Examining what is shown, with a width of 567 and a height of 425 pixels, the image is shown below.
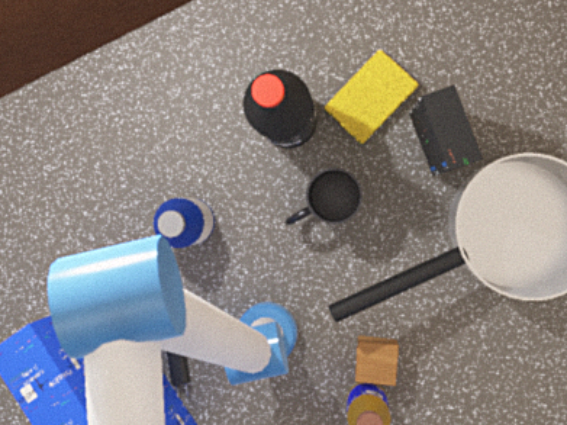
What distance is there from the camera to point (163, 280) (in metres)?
0.472

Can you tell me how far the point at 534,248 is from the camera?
109.6 centimetres

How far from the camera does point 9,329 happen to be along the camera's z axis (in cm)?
115.3

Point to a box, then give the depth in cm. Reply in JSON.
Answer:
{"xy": [444, 131], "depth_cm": 92.6}

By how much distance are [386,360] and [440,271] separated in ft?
0.448

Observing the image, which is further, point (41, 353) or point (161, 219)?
point (161, 219)

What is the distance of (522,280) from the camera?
1.098 m

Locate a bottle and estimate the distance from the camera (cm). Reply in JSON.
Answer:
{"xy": [184, 222], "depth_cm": 100.1}

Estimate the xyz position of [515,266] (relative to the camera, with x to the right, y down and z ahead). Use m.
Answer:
(0.291, 0.067, 1.098)

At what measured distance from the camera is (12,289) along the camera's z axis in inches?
45.35

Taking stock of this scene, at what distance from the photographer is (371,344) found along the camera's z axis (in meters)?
1.068

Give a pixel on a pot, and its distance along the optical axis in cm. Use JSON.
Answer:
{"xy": [511, 234], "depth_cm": 109.8}

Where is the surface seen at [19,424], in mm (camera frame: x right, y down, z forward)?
(-351, 281, 1153)

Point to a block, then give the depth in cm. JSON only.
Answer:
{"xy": [376, 360], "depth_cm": 106.8}

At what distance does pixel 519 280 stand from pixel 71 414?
0.573 meters

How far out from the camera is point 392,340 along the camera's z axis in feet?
3.623

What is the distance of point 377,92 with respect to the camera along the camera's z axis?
1.087 meters

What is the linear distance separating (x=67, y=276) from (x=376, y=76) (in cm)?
69.1

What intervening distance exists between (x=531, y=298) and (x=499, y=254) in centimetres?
10.3
